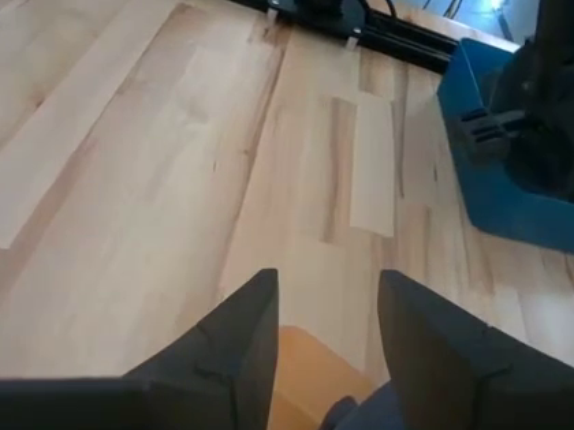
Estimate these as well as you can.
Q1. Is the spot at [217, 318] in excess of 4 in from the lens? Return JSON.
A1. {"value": false}

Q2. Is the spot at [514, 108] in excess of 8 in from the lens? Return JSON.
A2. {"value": true}

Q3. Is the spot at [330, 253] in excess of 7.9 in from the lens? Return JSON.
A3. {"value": true}

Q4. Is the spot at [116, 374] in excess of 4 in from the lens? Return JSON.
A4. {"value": true}

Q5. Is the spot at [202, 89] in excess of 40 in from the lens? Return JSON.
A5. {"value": false}

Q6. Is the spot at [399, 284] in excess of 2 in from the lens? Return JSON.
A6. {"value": true}

